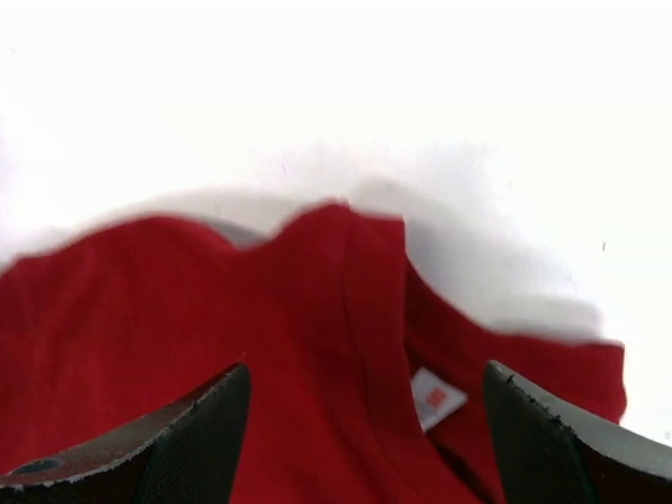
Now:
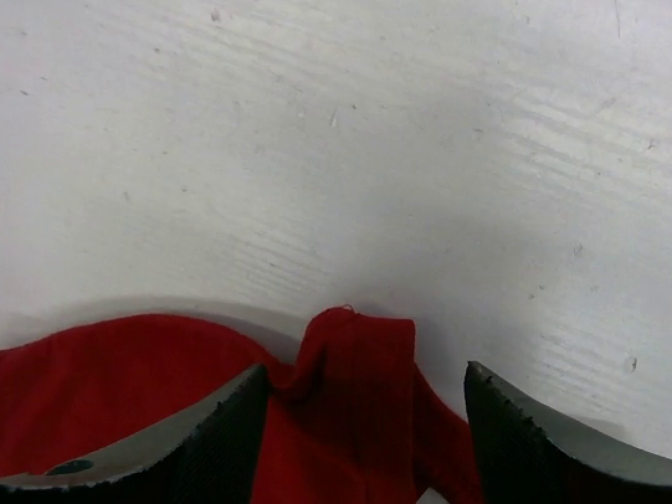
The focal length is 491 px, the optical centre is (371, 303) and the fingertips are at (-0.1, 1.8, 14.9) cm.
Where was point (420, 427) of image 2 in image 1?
[412, 311]
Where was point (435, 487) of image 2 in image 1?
[427, 366]
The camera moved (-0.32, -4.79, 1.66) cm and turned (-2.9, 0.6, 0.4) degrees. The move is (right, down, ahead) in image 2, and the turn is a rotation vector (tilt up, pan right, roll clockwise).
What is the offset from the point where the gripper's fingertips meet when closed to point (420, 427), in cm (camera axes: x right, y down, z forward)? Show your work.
Match in image 1: (412, 311)
Lens distortion: small
Without the rotation = (412, 311) rotated by (2.9, -0.6, -0.4) degrees = (407, 286)
Shift in y = 286 - 427 = -141 px
Pixels from centre = 286 - 303 = -17 px
Depth = (focal length * move down - pixels from centre * move ahead) / shift = (491 * (-4.79) - (-17) * 1.66) / (-141) = (-2351.89 - (-28.22)) / (-141) = -2323.67 / (-141) = 16.5 cm
Right of the camera = (x - centre x) * depth / focal length = (420 - 371) * 16.5 / 491 = 1.6 cm
Down from the camera = (y - centre y) * depth / focal length = (427 - 303) * 16.5 / 491 = 4.2 cm
Offset = (right, down, depth) - fingertips = (1.6, 4.2, 16.5) - (-0.1, 1.8, 14.9) = (1.7, 2.4, 1.6) cm
Would closing now pinch that exact spot? no
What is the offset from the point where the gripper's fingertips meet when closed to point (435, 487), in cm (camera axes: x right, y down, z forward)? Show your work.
Match in image 1: (427, 366)
Lens distortion: small
Without the rotation = (427, 366) rotated by (2.9, -0.6, -0.4) degrees = (422, 340)
Shift in y = 340 - 487 = -147 px
Pixels from centre = 340 - 303 = 37 px
Depth = (focal length * move down - pixels from centre * move ahead) / shift = (491 * (-4.79) - 37 * 1.66) / (-147) = (-2351.89 - 61.42) / (-147) = -2413.31 / (-147) = 16.4 cm
Right of the camera = (x - centre x) * depth / focal length = (435 - 371) * 16.4 / 491 = 2.1 cm
Down from the camera = (y - centre y) * depth / focal length = (487 - 303) * 16.4 / 491 = 6.1 cm
Offset = (right, down, depth) - fingertips = (2.1, 6.1, 16.4) - (-0.1, 1.8, 14.9) = (2.2, 4.3, 1.5) cm
Would closing now pinch that exact spot? no
